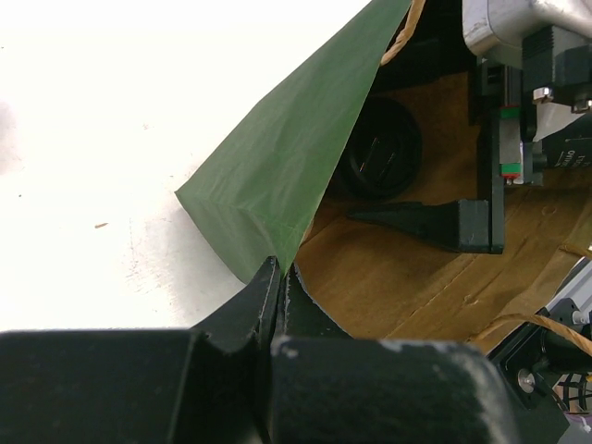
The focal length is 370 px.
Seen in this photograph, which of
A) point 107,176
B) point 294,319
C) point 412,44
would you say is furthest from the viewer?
point 107,176

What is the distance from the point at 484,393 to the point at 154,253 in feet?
1.252

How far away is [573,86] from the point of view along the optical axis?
9.7cm

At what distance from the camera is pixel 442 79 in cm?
23.3

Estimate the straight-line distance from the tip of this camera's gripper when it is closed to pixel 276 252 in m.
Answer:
0.015

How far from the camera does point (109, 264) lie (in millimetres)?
357

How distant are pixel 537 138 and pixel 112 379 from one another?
17.0cm

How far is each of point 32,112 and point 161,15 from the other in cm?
21.4

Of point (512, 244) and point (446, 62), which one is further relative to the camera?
point (446, 62)

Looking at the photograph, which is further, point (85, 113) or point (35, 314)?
point (85, 113)

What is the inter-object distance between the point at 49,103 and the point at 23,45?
7.7 centimetres

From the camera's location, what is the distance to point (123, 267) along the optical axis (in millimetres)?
360

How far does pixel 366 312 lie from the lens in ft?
0.769

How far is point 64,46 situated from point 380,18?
424mm

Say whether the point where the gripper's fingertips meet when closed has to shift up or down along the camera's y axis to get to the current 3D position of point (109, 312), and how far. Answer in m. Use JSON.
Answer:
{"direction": "down", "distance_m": 0.065}

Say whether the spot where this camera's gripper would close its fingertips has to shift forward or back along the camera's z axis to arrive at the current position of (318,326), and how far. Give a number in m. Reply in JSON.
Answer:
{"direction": "back", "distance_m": 0.068}

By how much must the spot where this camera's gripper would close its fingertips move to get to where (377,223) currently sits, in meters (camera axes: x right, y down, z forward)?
(0.056, -0.019, 0.073)

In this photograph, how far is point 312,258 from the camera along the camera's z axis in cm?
27.6

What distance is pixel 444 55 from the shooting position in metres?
0.213

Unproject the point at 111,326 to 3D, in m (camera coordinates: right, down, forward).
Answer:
(-0.172, 0.095, 0.339)

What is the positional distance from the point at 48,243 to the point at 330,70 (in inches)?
12.81

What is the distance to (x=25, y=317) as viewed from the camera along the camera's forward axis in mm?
318

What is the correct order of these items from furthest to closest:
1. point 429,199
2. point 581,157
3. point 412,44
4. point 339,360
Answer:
point 429,199 > point 412,44 > point 581,157 > point 339,360

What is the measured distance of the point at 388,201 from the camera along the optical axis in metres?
0.273

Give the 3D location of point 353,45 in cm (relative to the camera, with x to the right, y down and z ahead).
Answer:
(2.4, -7.3, 14.6)

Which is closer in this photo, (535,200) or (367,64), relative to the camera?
(367,64)

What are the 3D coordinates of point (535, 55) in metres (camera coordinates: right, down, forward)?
(0.065, -0.046, 0.097)
